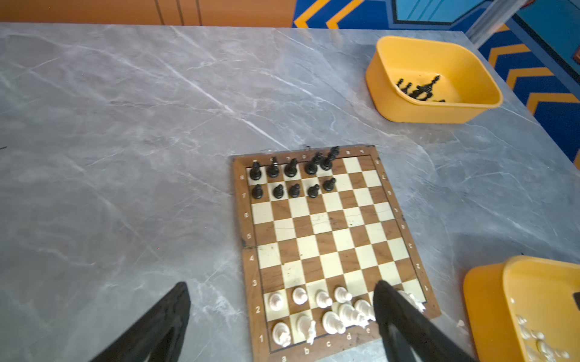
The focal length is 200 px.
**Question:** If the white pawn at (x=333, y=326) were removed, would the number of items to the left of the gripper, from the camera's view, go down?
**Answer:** no

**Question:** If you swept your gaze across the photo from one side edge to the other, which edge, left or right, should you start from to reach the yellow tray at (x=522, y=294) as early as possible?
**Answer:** right

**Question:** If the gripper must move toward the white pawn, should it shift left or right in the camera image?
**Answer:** right

